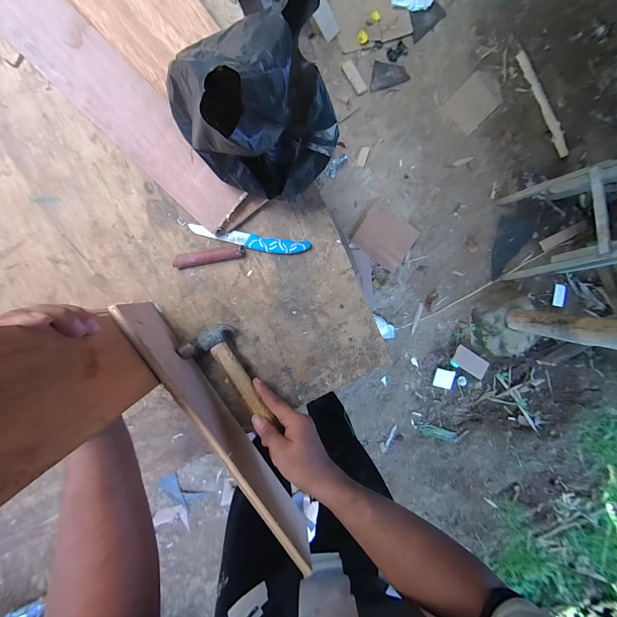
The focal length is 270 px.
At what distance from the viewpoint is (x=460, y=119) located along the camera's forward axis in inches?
47.26

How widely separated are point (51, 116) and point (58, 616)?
58.1cm

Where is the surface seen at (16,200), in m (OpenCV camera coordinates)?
(-0.411, -0.152, 0.387)

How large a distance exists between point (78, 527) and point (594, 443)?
2.03 metres

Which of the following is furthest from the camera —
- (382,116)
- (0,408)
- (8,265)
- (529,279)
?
(529,279)

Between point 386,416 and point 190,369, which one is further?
point 386,416

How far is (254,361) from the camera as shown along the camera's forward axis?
1.464ft

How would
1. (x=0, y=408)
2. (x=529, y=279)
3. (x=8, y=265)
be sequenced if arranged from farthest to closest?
(x=529, y=279) → (x=8, y=265) → (x=0, y=408)

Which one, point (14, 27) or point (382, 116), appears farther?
point (382, 116)

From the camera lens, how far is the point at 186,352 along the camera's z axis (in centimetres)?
39.8

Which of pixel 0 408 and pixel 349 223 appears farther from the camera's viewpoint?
pixel 349 223

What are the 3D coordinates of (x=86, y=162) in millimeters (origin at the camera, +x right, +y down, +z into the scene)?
(-319, -211, 395)

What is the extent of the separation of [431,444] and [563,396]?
70.4 centimetres

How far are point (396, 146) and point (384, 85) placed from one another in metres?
0.26

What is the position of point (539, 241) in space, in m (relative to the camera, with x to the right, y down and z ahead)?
(1.096, -0.320, 1.303)

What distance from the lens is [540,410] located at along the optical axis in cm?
135.7

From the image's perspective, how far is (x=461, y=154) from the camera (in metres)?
1.22

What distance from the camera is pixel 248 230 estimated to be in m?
0.43

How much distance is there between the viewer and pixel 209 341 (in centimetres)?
40.2

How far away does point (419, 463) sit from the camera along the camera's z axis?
4.349 ft

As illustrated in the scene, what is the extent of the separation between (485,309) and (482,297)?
2.16 inches

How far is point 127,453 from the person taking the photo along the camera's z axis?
311 mm

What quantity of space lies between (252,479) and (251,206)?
39.8 cm
